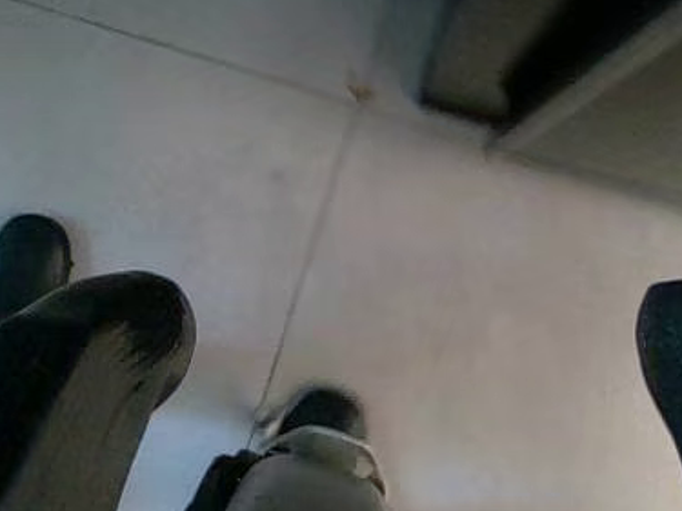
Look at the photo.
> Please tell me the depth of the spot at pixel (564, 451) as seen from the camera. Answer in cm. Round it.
Approximately 63 cm.
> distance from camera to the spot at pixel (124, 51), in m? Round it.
It's about 0.61 m away.
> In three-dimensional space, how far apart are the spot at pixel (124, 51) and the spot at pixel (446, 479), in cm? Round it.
Around 45 cm, point to point.
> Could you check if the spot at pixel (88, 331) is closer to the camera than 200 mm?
yep
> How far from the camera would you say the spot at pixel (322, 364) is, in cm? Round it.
It's about 63 cm away.
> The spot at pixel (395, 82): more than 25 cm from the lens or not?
yep
